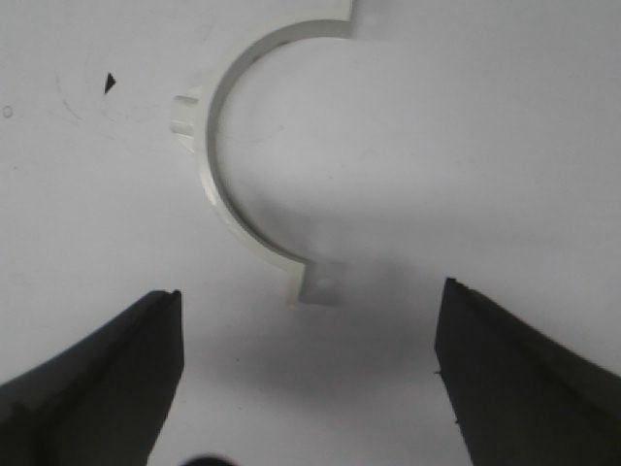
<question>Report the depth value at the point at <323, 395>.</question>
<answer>0.231 m</answer>
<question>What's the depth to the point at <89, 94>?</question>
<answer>0.234 m</answer>
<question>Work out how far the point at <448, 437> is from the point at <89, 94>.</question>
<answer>0.241 m</answer>
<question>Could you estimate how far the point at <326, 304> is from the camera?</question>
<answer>0.233 m</answer>
